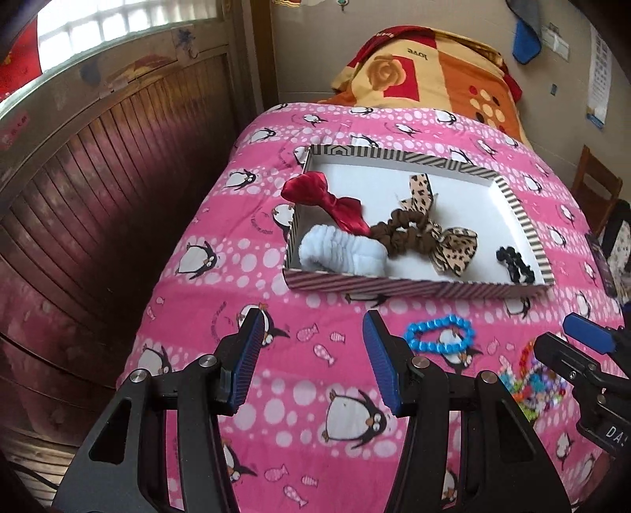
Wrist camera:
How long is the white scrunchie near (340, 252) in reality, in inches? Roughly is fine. Maybe 3 inches.
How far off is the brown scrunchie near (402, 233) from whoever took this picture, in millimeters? 251 millimeters from the camera.
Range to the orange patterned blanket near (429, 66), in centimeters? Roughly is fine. Its depth is about 43 centimeters.
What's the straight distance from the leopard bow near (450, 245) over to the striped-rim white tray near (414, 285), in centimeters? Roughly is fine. About 7 centimeters.
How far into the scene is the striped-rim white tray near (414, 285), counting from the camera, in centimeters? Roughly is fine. The depth is 21 centimeters.
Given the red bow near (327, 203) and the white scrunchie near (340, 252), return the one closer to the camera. The white scrunchie, it seems.
